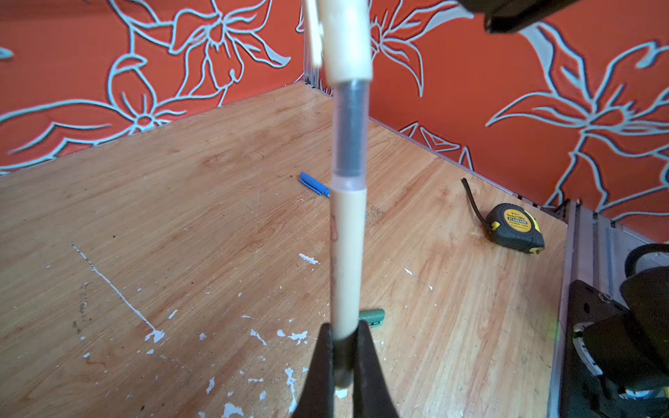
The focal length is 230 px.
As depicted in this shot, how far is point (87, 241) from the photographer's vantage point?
0.979 ft

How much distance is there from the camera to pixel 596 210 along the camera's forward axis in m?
0.47

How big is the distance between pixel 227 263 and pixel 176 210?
0.400ft

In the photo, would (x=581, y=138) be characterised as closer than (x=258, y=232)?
No

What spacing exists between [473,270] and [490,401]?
0.483 feet

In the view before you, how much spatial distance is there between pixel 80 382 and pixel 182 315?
84 millimetres

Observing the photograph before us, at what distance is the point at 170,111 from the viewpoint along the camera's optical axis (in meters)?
0.51

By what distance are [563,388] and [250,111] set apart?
67.0cm

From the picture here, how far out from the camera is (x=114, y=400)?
0.680 feet

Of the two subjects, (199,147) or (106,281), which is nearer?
(106,281)

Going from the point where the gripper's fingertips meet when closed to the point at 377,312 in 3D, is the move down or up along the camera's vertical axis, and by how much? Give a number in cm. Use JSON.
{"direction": "down", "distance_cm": 7.1}

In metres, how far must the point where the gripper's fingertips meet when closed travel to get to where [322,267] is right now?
0.22

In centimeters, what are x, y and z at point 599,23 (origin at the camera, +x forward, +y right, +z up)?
(35.8, 39.7, 25.3)

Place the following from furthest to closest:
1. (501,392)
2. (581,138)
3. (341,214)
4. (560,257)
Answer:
(581,138) > (560,257) > (501,392) > (341,214)

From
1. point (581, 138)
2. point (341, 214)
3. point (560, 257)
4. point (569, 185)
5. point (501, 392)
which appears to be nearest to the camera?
point (341, 214)

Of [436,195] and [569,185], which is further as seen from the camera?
[569,185]

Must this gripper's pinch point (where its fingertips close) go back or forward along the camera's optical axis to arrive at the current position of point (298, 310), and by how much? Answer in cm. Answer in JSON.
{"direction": "forward", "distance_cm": 18.1}

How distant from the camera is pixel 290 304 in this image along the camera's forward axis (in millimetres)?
278

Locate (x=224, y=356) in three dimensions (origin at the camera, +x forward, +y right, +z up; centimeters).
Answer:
(23.7, -11.7, -14.8)

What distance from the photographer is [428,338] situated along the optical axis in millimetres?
272

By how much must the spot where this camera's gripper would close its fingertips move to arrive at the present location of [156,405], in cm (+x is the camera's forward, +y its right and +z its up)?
(11.4, -16.2, -11.9)

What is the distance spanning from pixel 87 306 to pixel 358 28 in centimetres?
36.7

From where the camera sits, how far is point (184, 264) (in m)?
0.29

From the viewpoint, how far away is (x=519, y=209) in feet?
1.26

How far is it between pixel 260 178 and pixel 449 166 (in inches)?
15.22

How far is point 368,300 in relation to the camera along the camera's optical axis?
293mm

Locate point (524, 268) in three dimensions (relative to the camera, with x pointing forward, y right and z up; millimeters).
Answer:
(354, 278, -96)
